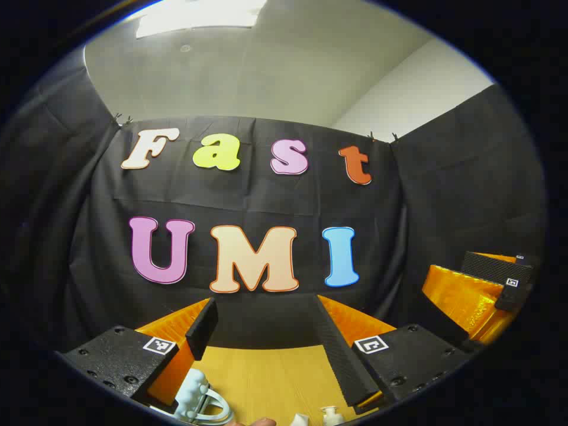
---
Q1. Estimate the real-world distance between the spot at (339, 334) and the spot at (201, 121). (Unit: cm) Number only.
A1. 114.9

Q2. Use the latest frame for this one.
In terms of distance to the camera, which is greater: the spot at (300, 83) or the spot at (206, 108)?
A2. spot at (206, 108)

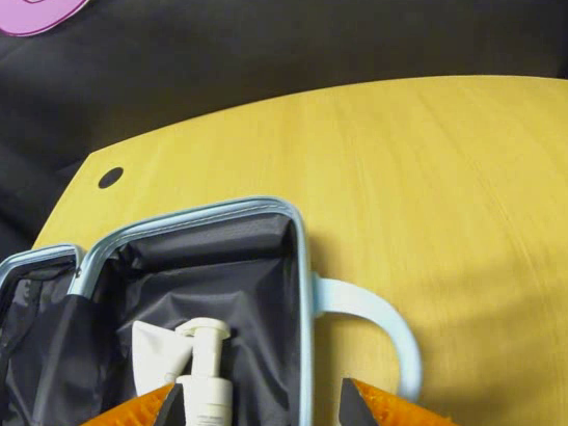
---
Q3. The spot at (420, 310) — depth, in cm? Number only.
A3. 25.5

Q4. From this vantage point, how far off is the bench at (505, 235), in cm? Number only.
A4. 27.9

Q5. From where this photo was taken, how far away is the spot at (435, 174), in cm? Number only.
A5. 36.2

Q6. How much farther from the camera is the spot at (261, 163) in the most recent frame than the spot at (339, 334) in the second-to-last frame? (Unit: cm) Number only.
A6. 38.0

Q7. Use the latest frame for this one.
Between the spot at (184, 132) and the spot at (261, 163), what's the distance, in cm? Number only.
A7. 24.2

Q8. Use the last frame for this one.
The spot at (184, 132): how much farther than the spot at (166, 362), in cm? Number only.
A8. 37.6

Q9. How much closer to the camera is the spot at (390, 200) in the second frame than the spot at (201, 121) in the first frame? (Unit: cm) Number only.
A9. 53.2

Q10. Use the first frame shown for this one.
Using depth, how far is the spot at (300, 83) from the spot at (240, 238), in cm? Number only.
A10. 242.6

